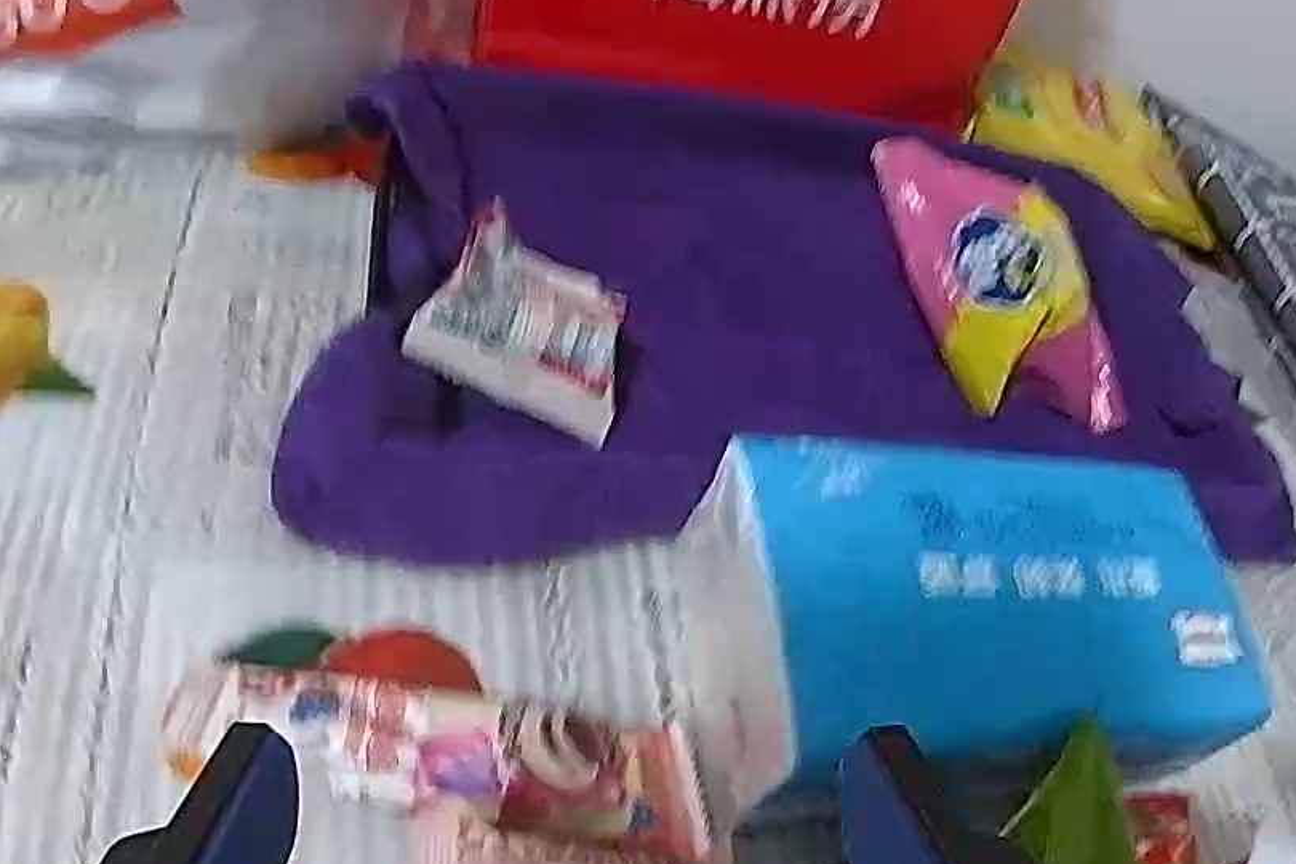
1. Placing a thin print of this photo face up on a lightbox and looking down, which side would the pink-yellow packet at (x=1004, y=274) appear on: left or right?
right
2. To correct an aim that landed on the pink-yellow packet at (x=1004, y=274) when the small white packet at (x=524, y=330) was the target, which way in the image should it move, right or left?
left
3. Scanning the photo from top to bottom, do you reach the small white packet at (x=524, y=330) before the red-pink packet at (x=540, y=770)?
yes
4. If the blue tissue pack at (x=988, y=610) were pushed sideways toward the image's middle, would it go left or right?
left
